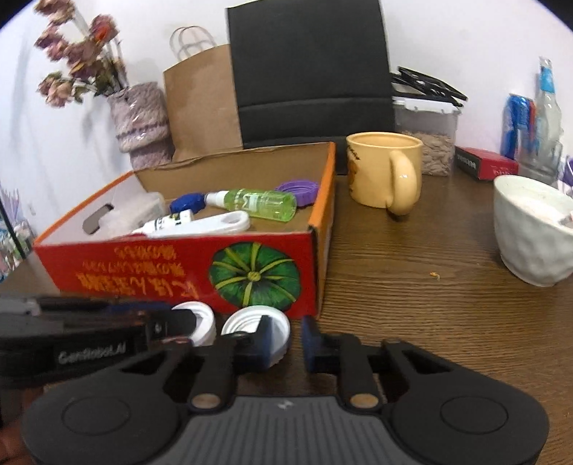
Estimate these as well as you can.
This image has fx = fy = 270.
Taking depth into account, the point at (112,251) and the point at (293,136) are 33.3 cm apart.
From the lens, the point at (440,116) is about 33.6 cm away.
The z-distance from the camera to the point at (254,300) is 17.2 cm.
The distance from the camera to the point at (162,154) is 56.6 cm.
